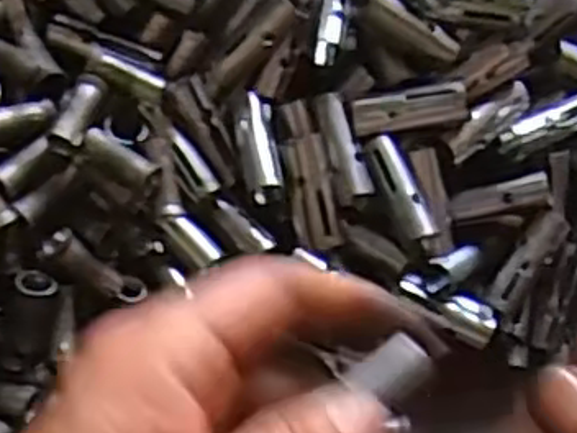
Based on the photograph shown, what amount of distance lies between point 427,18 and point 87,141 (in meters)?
0.121

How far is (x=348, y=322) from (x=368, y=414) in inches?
0.89

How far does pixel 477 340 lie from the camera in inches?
13.10

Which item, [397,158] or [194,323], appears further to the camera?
[397,158]

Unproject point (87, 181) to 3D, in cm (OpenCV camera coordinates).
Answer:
(-6.2, -1.1, 30.6)

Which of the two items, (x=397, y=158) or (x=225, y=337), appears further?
(x=397, y=158)

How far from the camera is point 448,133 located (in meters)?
0.331

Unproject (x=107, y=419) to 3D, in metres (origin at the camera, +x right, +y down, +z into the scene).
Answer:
(-0.038, 0.042, 0.205)

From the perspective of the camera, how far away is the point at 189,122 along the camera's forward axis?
0.316 meters

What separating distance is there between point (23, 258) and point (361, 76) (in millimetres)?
128

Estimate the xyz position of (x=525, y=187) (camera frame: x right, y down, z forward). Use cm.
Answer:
(7.8, -0.9, 33.5)

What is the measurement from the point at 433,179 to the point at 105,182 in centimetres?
10.7

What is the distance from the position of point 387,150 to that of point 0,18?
131 millimetres

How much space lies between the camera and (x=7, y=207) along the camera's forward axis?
0.291 m

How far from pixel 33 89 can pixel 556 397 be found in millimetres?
179

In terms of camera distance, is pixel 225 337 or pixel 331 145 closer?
pixel 225 337

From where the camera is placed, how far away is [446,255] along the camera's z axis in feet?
1.088

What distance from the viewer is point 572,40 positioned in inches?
13.99

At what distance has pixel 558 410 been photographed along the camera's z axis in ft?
0.808

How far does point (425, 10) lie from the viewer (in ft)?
1.101

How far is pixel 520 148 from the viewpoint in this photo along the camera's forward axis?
1.126ft
